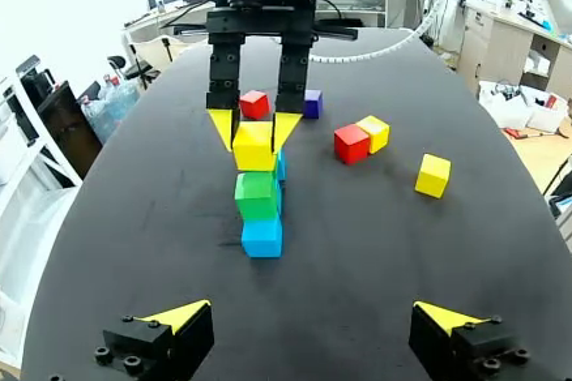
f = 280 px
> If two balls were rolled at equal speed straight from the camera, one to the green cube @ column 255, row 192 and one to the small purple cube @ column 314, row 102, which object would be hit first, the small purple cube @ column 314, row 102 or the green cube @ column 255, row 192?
the green cube
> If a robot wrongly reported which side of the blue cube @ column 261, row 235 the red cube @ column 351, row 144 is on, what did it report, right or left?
left
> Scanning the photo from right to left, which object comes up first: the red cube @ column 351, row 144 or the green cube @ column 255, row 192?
the red cube
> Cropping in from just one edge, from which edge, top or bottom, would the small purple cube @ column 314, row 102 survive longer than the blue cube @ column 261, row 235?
bottom
